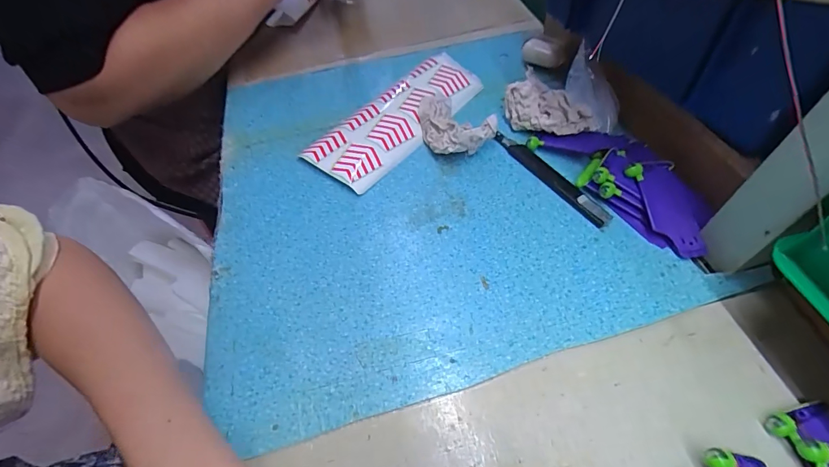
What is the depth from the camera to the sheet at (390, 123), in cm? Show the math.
Edge pixels: (330, 175), (465, 68)
Actual size across the line of sight ≈ 19.5 cm
Apparent size = √((465 − 330)² + (175 − 68)²) = 172 px
Focal length ≈ 390 px
Distance = focal length × actual size / apparent size = 390 × 19.5 / 172 = 44.2 cm
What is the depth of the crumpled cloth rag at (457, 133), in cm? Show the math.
Edge pixels: (419, 123), (498, 123)
Actual size across the line of sight ≈ 8.4 cm
Apparent size = 498 − 419 = 79 px
Distance = focal length × actual size / apparent size = 390 × 8.4 / 79 = 41.5 cm
